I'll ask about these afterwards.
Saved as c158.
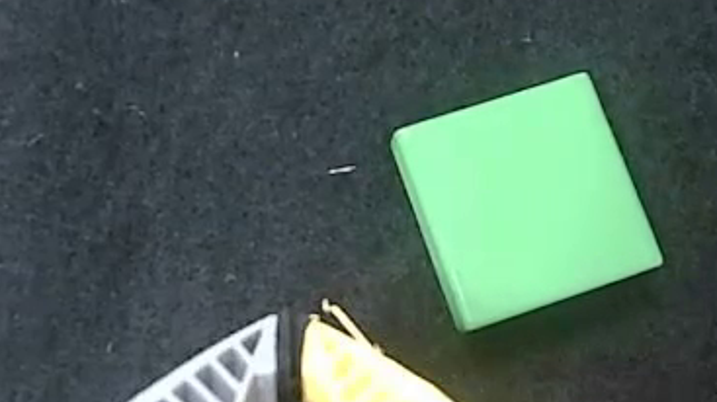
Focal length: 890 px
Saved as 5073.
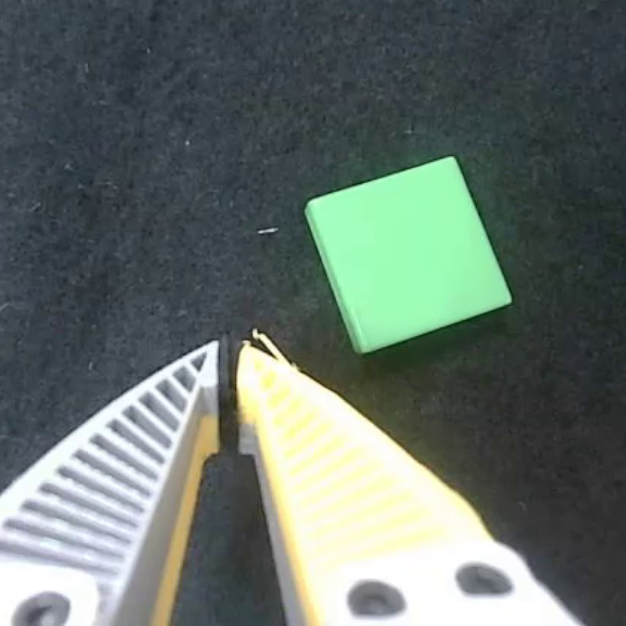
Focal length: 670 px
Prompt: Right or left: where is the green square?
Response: right

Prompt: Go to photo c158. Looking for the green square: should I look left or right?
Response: right

